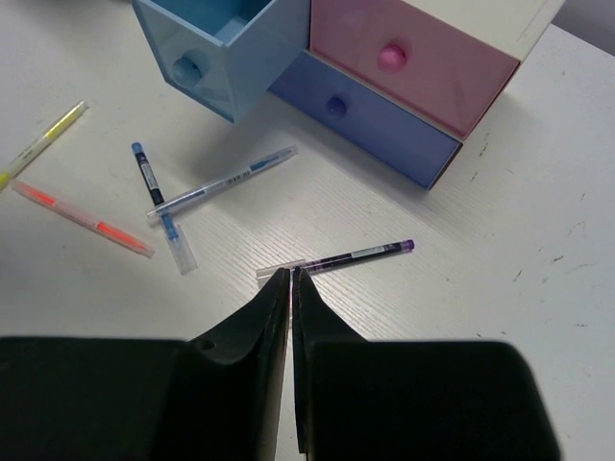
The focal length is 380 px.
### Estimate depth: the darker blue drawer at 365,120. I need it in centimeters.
Close to 34.1 cm.

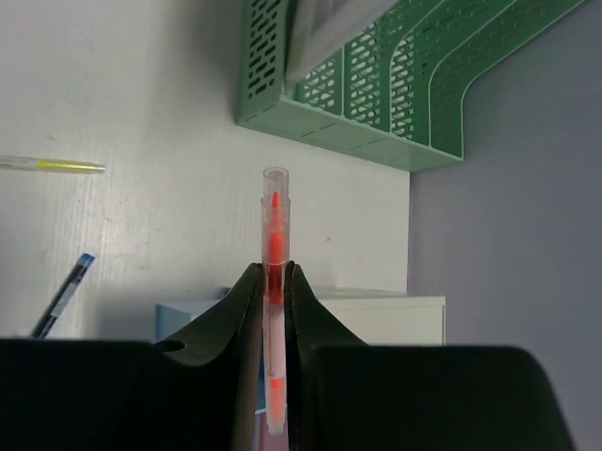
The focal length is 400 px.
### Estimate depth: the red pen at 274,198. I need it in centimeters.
Close to 12.9 cm.

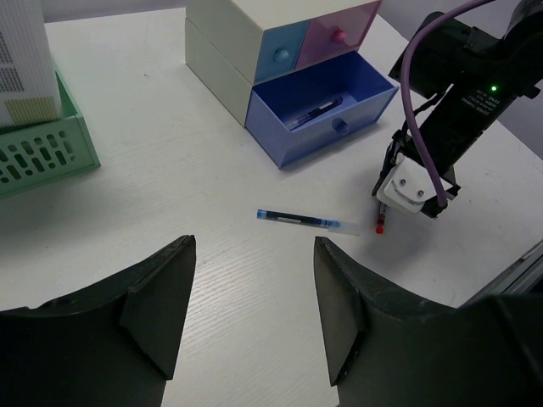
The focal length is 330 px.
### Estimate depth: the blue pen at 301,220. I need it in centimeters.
Close to 44.4 cm.

